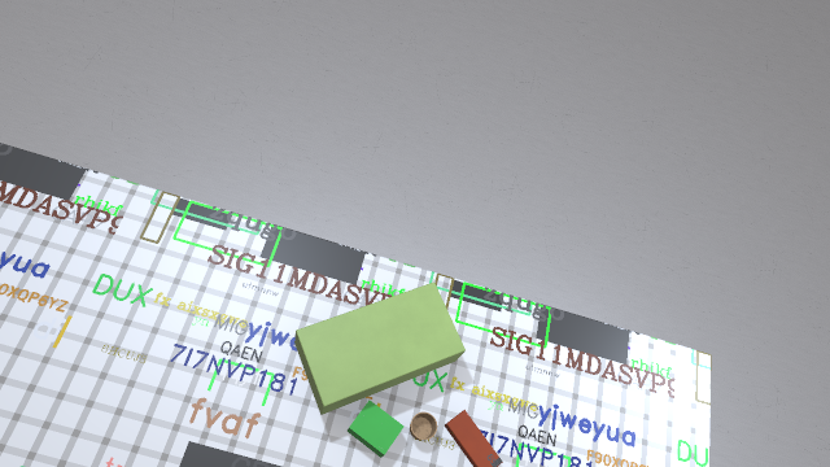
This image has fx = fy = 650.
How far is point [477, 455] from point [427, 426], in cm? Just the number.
6.9
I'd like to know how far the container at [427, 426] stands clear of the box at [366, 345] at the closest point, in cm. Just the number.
4.3
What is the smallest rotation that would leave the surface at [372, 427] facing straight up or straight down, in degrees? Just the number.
0
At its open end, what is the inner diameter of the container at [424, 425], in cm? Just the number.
3.0
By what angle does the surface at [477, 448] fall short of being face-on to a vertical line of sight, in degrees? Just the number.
0
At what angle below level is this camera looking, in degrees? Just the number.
62
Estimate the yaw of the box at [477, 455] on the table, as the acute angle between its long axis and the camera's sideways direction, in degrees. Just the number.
53
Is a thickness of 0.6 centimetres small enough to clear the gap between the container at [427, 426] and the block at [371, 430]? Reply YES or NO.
YES
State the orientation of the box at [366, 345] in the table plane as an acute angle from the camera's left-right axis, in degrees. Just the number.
24
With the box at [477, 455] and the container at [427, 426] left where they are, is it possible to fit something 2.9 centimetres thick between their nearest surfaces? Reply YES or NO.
NO
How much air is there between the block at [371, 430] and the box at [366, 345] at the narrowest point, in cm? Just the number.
0.8
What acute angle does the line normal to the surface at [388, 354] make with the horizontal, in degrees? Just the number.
90
